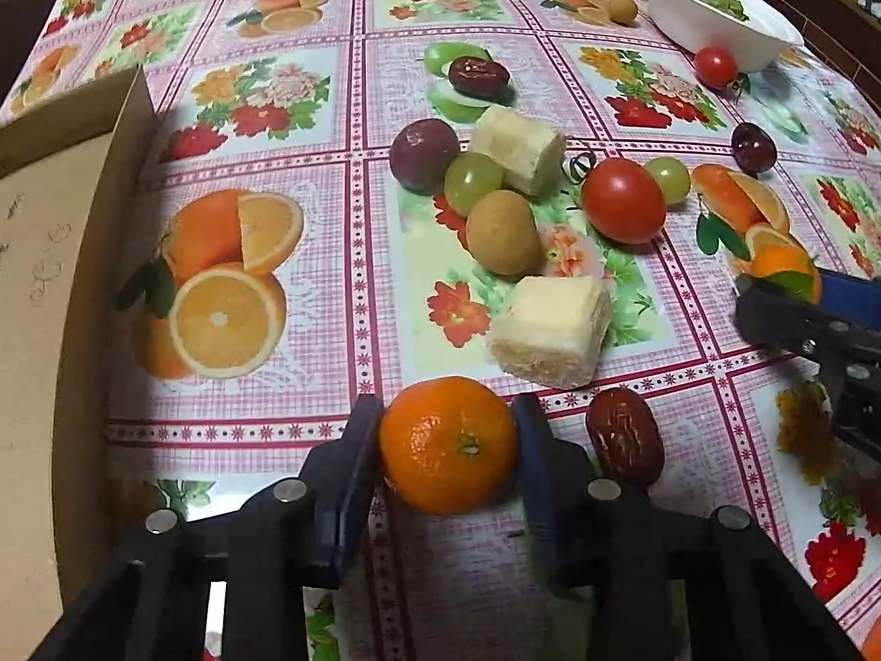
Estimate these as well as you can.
To grasp the orange @ (445, 432), the gripper must open about 3.3cm.
Checking the orange @ (445, 432) against the white bowl @ (756, 40), the one with less depth is the orange.
Between the banana chunk @ (549, 331) and the tomato @ (620, 199), the greater distance from the camera belongs to the tomato.
Taking depth into account, the banana chunk @ (549, 331) and the orange @ (445, 432) are 4.0cm apart.
